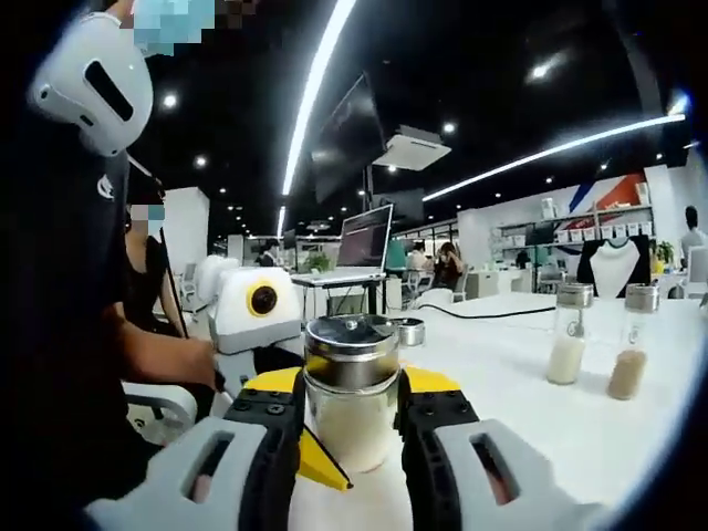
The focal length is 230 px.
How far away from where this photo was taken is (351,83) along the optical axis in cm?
205.6

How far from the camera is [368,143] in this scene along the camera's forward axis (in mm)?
685

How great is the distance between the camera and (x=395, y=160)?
3340 millimetres

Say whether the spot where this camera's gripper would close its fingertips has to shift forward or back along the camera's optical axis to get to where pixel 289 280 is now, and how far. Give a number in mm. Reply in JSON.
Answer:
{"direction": "forward", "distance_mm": 59}

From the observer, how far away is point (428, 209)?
5.71 meters

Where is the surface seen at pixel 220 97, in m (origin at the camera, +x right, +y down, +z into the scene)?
(-1.572, -2.023, 1.955)

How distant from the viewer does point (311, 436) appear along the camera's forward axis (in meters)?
0.10

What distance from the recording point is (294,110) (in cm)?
247.9

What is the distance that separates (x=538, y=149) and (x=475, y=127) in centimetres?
145.8

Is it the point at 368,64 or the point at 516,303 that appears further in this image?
the point at 368,64

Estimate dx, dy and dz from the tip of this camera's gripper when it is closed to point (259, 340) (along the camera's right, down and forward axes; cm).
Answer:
(-8.3, 0.3, 3.9)

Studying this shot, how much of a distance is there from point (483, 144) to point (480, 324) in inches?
152.66

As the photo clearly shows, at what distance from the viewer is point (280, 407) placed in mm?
68

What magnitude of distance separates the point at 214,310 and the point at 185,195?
5.32m

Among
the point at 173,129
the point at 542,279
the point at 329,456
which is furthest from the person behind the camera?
the point at 542,279

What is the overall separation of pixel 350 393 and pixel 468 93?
321.0 cm

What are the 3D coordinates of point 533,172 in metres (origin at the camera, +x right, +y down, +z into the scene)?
(3.850, -1.985, 3.554)

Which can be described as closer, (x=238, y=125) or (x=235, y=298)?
(x=235, y=298)

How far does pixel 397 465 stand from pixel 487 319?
0.54 metres

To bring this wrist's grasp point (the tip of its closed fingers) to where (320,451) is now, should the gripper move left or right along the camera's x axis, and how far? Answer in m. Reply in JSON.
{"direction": "left", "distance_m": 0.027}

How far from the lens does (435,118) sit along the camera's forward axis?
2663mm

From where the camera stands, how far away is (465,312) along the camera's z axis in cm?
66.2

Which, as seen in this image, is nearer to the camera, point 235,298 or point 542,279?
point 235,298

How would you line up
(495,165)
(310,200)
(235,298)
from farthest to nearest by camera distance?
(310,200), (495,165), (235,298)

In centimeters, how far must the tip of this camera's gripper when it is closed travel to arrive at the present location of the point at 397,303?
222.1

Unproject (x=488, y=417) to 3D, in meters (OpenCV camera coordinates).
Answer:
(0.134, 0.149, 0.166)

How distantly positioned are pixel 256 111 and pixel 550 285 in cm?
535.9
